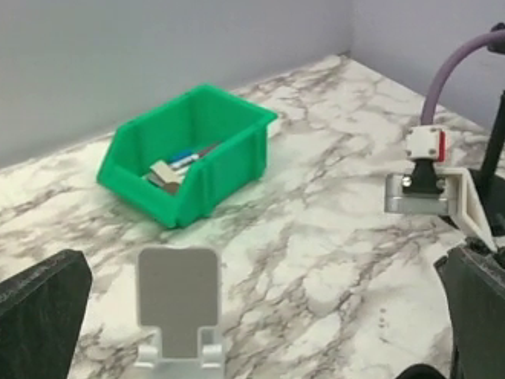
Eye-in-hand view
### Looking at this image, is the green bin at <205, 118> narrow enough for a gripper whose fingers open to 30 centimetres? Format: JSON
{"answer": true}

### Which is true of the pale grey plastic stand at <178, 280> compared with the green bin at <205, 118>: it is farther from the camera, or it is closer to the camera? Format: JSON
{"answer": "closer"}

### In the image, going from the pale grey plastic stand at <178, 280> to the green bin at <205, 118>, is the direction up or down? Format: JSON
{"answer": "up"}

